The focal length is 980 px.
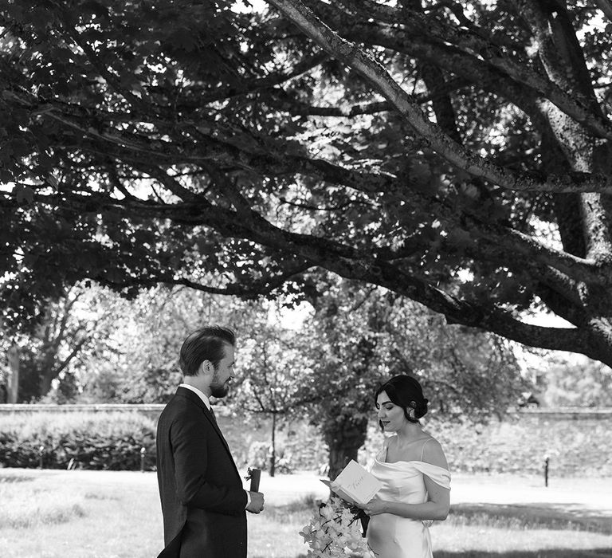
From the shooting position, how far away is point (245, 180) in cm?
1001

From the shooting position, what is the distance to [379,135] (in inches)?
348

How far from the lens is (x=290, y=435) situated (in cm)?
3044

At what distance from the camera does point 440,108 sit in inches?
379

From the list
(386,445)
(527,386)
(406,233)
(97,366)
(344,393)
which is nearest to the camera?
(386,445)

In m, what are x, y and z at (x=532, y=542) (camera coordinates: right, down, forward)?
(3.19, 3.71, 13.73)

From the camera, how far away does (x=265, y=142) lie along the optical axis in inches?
277

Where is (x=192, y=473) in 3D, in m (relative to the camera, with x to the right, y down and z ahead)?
(-0.49, 0.84, 4.18)

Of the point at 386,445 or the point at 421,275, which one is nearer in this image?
the point at 386,445

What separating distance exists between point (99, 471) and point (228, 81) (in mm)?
23414

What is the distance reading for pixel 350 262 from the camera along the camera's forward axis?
8.41m

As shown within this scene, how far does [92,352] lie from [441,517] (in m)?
53.0

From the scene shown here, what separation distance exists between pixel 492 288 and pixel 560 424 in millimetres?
24124

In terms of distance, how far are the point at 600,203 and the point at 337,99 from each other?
247 inches

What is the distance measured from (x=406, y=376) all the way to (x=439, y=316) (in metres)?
13.3

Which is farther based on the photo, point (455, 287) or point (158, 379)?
point (158, 379)

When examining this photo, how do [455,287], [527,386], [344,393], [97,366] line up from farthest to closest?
[97,366] > [527,386] > [344,393] > [455,287]

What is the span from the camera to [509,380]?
20.7 m

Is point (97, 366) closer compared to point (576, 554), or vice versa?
point (576, 554)

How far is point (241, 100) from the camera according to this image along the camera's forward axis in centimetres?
880

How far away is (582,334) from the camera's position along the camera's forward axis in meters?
8.22

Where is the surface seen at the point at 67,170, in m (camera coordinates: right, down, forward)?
(-2.23, -1.01, 9.09)

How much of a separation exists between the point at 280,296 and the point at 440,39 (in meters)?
5.03
